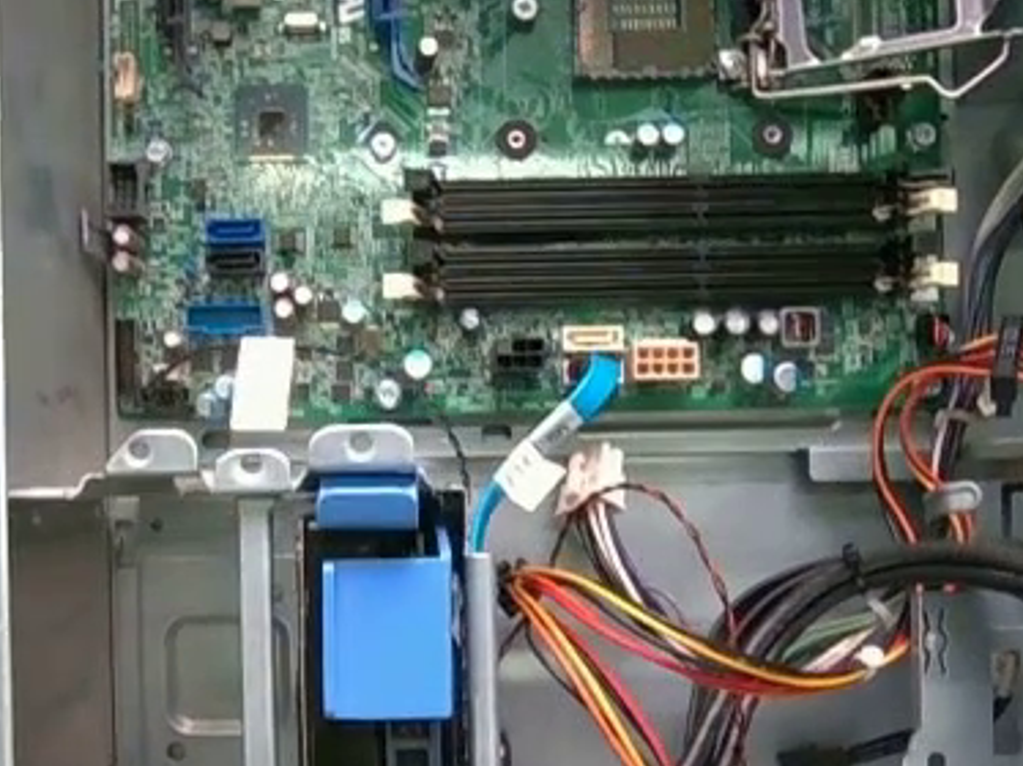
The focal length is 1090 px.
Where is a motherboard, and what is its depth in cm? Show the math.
Pixel: (444, 127)
Edge pixels: (108, 119), (942, 119)
Span in the image = 942 - 108 = 834 px
Real span: about 24.6 cm
Depth = focal length * real span / span in the image = 1090 * 24.6 / 834 = 32.2 cm
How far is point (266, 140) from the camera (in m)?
0.318
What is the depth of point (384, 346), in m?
0.317
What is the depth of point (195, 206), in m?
0.318
